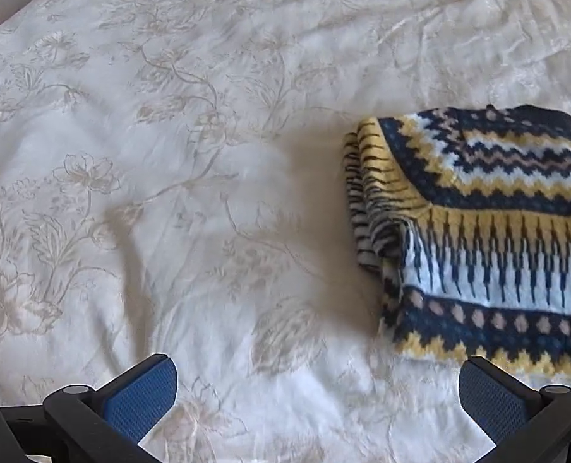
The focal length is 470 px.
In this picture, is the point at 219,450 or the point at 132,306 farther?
the point at 132,306

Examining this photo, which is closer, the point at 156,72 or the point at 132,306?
the point at 132,306

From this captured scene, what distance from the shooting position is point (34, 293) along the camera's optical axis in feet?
1.143

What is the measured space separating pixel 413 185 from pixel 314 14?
0.344m

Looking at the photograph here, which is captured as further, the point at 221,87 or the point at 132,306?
the point at 221,87

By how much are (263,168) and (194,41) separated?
24.9cm

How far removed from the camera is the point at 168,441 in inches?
12.13

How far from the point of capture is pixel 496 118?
41.4 centimetres

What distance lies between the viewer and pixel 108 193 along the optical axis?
16.54 inches

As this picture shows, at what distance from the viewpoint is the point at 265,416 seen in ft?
1.004

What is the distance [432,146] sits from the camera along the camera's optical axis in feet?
1.267

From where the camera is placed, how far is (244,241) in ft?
1.219

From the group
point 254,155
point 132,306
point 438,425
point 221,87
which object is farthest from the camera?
point 221,87

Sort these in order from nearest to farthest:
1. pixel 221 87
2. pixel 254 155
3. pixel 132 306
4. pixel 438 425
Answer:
pixel 438 425 → pixel 132 306 → pixel 254 155 → pixel 221 87

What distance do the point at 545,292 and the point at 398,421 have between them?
140mm

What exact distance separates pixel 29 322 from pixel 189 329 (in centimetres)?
14.1

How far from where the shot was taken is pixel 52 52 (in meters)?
0.566

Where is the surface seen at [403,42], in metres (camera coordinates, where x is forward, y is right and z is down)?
(0.542, 0.143, -0.237)

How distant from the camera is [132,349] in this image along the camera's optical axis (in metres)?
0.335

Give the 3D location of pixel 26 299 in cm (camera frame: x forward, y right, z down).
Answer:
(34.6, -21.6, 5.3)

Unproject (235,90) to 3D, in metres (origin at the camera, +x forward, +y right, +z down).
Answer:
(0.496, -0.056, -0.154)

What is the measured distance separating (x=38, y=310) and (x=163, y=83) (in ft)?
0.961

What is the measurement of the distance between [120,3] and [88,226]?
45.0 cm
